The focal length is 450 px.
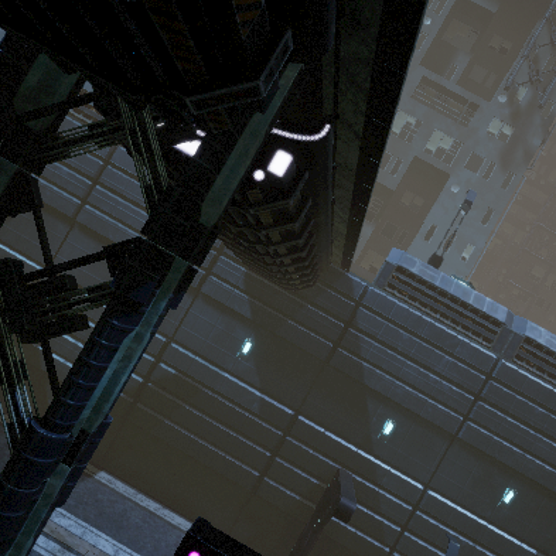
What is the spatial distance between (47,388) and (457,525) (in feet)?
57.7

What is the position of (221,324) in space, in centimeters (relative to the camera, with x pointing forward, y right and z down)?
(1884, -226, 205)

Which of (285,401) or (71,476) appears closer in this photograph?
(71,476)

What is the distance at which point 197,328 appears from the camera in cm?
1892

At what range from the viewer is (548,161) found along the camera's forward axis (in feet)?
186

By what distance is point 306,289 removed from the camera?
1772 centimetres

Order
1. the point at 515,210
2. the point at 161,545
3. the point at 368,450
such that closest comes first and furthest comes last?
the point at 161,545 < the point at 368,450 < the point at 515,210

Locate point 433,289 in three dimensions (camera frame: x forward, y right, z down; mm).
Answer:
(18432, 6541, 559)

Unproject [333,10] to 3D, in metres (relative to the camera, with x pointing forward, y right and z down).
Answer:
(4.43, 0.53, -2.40)

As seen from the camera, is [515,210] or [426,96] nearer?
[426,96]

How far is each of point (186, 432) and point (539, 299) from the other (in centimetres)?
5174

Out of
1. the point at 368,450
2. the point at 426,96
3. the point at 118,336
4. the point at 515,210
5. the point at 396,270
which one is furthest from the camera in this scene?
the point at 515,210

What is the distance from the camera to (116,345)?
17.3ft

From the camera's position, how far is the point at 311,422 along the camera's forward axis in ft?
58.3

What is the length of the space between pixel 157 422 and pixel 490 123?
30383 mm

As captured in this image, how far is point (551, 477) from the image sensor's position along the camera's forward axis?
16211 millimetres

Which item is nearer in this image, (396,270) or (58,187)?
(396,270)

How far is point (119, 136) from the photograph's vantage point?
707cm

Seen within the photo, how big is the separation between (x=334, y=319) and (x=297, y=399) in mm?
3625

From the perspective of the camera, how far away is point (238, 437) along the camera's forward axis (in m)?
17.8

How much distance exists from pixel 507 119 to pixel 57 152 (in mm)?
34282

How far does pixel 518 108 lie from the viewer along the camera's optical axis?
108 feet

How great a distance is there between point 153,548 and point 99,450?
5201 mm
